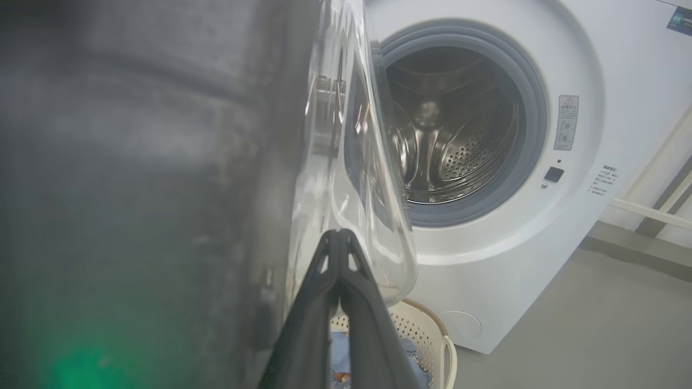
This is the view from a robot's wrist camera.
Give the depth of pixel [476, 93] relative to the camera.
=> Around 398 millimetres
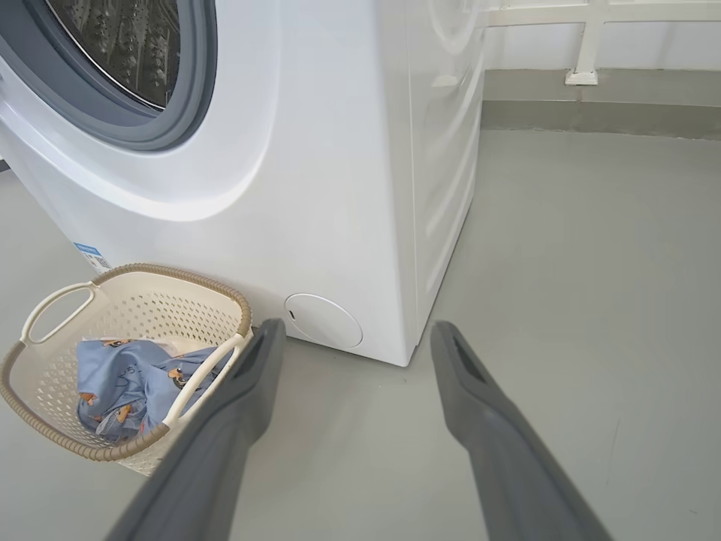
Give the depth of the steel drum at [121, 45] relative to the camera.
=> Around 411 millimetres
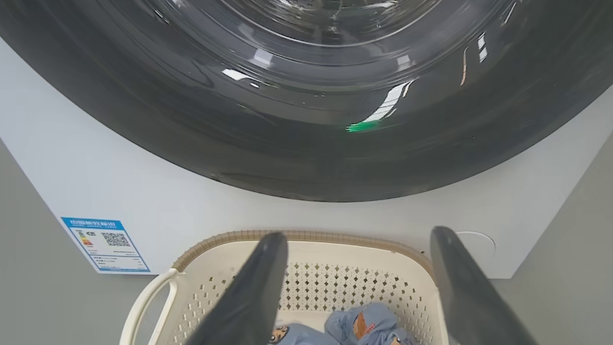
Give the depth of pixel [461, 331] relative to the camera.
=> Around 78 millimetres
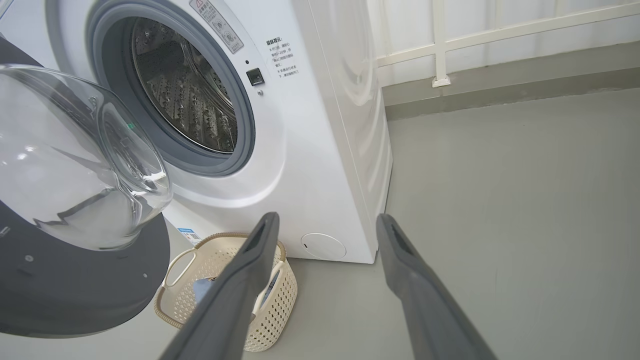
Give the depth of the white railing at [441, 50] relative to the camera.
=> Around 891 millimetres
